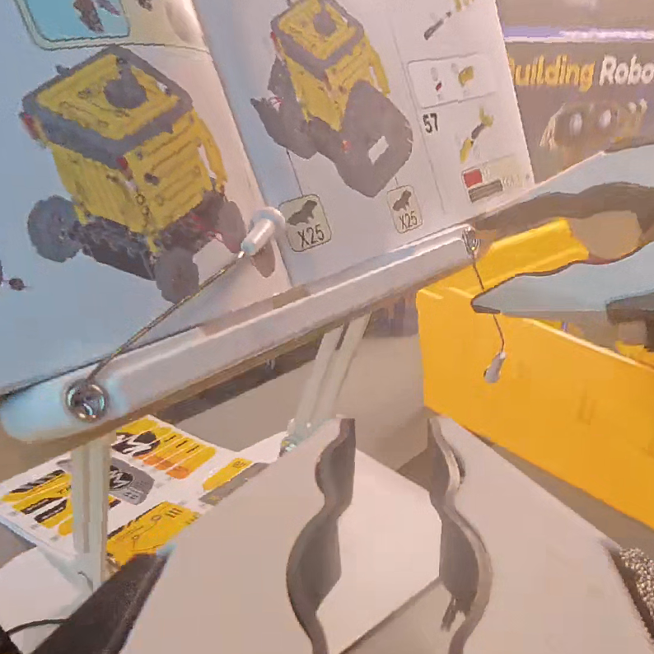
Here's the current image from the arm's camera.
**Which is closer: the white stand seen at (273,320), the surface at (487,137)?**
The white stand seen at (273,320).

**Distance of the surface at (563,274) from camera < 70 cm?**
Yep.

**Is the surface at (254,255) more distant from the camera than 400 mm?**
Nope.

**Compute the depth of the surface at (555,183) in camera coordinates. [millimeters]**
~326 mm.

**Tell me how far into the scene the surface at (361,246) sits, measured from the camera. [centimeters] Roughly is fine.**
~27 cm.

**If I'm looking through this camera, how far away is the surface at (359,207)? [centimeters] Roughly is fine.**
~28 cm.

